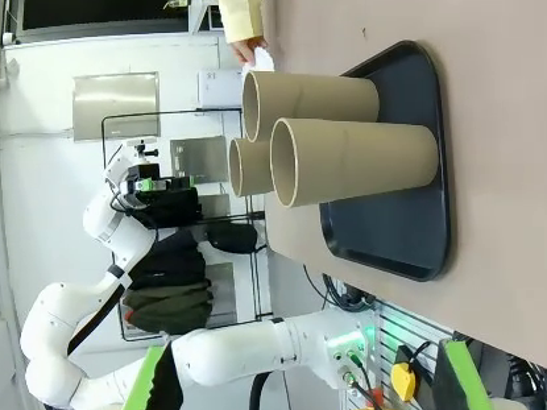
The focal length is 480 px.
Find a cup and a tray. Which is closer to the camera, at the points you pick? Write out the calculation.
Cup: at (324, 160), depth ≈ 42.6 cm
Tray: at (394, 232), depth ≈ 58.0 cm
Comparison: 42.6 < 58.0
Closer to the camera: cup
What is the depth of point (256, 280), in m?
4.392
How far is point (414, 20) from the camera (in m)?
0.484
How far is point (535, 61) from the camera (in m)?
0.332
